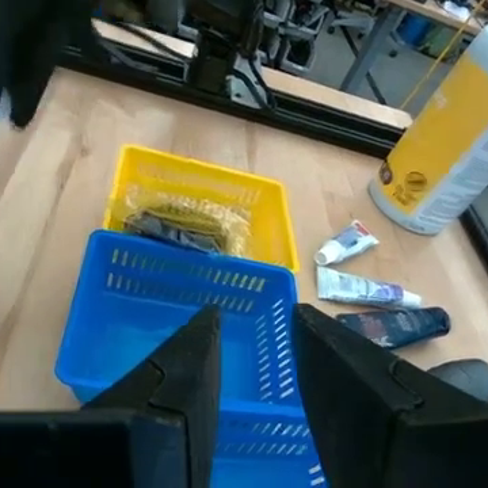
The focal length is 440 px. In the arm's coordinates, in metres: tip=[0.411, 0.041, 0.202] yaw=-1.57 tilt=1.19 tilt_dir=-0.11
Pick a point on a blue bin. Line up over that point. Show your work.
Blue bin: at (148, 282)
Spot straight below the gripper: below the image
Error right in the image ≈ -0.016 m
Error up in the image ≈ 0.157 m
Image right, in the arm's axes = (cos(yaw), sin(yaw)) = (cos(-1.57), sin(-1.57)) = (0.001, -1.000)
Image up, in the arm's axes = (-sin(yaw), cos(yaw)) = (1.000, 0.001)
Move = error right * image right + error up * image up = -0.016 * (0.001, -1.000) + 0.157 * (1.000, 0.001) = (0.157, 0.016) m
Goal = tip + move = (0.411, 0.041) + (0.157, 0.016) = (0.568, 0.057) m
Length of the move = sqrt(0.157^2 + 0.016^2) = 0.158 m
Lined up before the move (within 0.02 m)? 0.158 >= 0.02, so no
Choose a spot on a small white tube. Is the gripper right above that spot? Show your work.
Small white tube: at (347, 289)
Spot straight below the gripper: below the image
Error right in the image ≈ 0.170 m
Error up in the image ≈ 0.207 m
Image right, in the arm's axes = (cos(yaw), sin(yaw)) = (cos(-1.57), sin(-1.57)) = (0.001, -1.000)
Image up, in the arm's axes = (-sin(yaw), cos(yaw)) = (1.000, 0.001)
Move = error right * image right + error up * image up = 0.170 * (0.001, -1.000) + 0.207 * (1.000, 0.001) = (0.207, -0.170) m
Goal = tip + move = (0.411, 0.041) + (0.207, -0.170) = (0.618, -0.129) m
Length of the move = sqrt(0.207^2 + (-0.170)^2) = 0.268 m
Lined up (within 0.02 m)? 0.268 >= 0.02, so no
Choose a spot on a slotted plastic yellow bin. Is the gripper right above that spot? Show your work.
Slotted plastic yellow bin: at (166, 174)
Spot straight below the gripper: below the image
Error right in the image ≈ -0.016 m
Error up in the image ≈ 0.266 m
Image right, in the arm's axes = (cos(yaw), sin(yaw)) = (cos(-1.57), sin(-1.57)) = (0.001, -1.000)
Image up, in the arm's axes = (-sin(yaw), cos(yaw)) = (1.000, 0.001)
Move = error right * image right + error up * image up = -0.016 * (0.001, -1.000) + 0.266 * (1.000, 0.001) = (0.266, 0.016) m
Goal = tip + move = (0.411, 0.041) + (0.266, 0.016) = (0.677, 0.057) m
Length of the move = sqrt(0.266^2 + 0.016^2) = 0.266 m
Lined up (within 0.02 m)? 0.266 >= 0.02, so no
